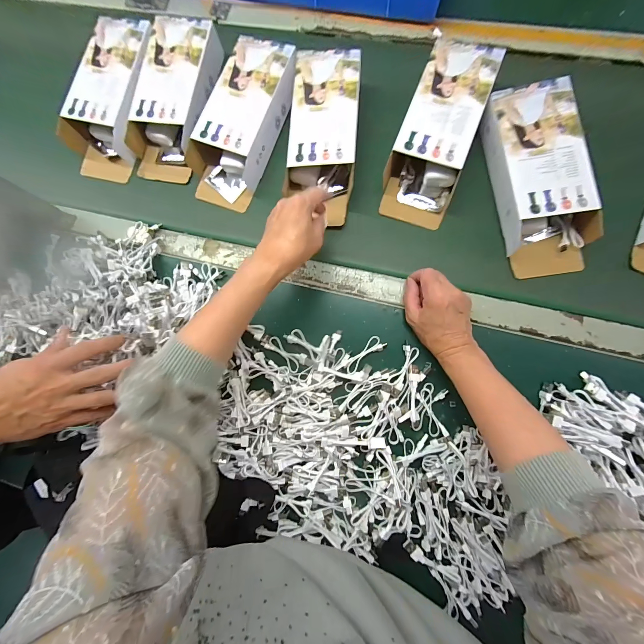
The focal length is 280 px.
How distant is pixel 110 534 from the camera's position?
0.570 ft

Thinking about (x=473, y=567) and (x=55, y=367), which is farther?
(x=473, y=567)

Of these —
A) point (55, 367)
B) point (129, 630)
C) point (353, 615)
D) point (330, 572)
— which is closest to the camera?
point (129, 630)

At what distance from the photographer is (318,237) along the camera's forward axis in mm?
331

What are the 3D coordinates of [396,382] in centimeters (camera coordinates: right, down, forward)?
(10.1, 8.3, 37.8)

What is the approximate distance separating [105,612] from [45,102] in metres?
0.961

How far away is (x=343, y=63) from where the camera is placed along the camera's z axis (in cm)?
41.2

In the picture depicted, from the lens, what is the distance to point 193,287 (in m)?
0.387

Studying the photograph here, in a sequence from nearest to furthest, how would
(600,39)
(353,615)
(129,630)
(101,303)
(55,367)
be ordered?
1. (129,630)
2. (353,615)
3. (55,367)
4. (101,303)
5. (600,39)

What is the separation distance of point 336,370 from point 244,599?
238 mm

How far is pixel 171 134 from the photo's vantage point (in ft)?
1.514

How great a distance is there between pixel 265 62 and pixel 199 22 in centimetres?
14.4

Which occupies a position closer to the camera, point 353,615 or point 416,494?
point 353,615

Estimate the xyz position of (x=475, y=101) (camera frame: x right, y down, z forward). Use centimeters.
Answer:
(21.0, -30.2, 38.2)

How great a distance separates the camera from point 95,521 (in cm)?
17.9

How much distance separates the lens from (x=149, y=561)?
171mm

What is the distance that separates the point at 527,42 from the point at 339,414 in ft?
2.137

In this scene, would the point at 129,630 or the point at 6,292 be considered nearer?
the point at 129,630

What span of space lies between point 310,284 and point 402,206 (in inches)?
7.25

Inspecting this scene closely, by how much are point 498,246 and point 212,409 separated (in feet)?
1.456

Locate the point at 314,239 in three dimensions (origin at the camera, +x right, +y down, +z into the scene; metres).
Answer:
(-0.009, -0.095, 0.323)

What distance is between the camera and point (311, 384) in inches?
14.92

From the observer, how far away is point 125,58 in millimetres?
447
